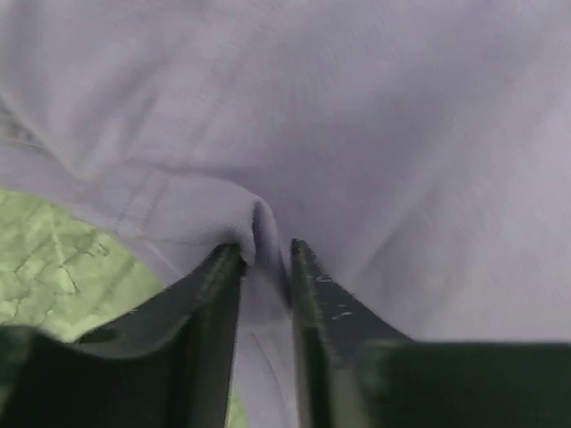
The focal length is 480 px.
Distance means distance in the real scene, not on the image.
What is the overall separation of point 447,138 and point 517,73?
0.106ft

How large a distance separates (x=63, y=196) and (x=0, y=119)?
0.109 feet

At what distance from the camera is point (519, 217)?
176mm

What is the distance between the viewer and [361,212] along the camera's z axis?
0.557 feet

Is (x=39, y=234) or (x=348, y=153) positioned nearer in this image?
(x=348, y=153)

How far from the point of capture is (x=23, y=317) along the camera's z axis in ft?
0.65

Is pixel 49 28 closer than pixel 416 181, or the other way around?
pixel 49 28

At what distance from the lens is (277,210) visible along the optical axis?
0.17 meters

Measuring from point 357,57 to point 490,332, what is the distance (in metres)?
0.12

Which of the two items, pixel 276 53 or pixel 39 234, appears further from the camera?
pixel 39 234

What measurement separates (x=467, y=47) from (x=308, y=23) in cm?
5.4

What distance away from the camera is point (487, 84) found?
16.3cm

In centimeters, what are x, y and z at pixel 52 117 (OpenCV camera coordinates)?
(-7.5, -3.1, 15.2)

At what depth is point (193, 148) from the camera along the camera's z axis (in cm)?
16.1

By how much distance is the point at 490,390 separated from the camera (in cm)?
3.2

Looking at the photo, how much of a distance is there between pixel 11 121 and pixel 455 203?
0.518 feet

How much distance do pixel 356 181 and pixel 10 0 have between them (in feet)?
0.40

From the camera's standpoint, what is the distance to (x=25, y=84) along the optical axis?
5.82 inches

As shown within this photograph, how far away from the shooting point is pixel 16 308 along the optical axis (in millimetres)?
197

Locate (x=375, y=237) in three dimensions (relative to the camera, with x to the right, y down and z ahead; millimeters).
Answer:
(32, 8, 173)

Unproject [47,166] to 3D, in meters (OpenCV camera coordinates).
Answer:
(-0.084, -0.017, 0.168)
